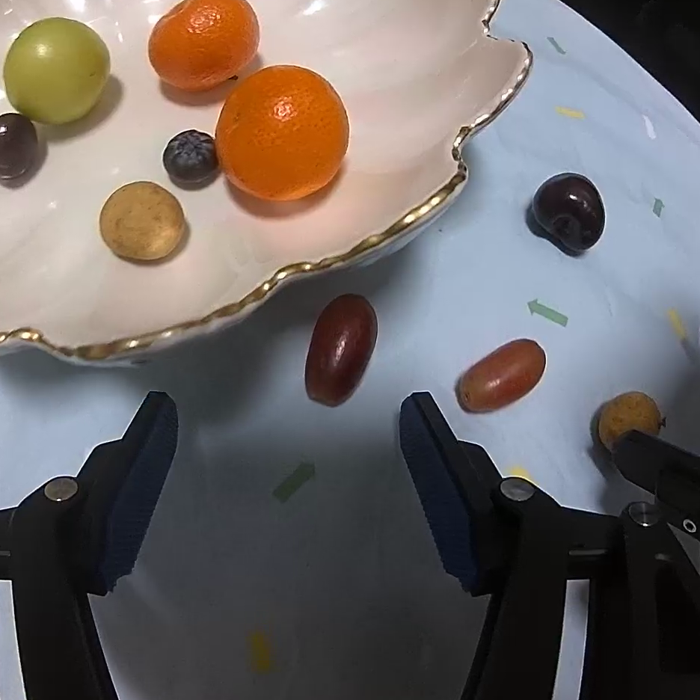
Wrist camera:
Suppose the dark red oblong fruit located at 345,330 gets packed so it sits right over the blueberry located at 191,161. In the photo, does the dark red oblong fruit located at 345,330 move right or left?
left

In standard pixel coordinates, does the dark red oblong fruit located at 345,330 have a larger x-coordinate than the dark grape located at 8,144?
yes

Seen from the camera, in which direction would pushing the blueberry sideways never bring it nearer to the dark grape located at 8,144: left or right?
right

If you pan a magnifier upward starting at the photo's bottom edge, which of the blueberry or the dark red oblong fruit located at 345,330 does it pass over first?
the dark red oblong fruit

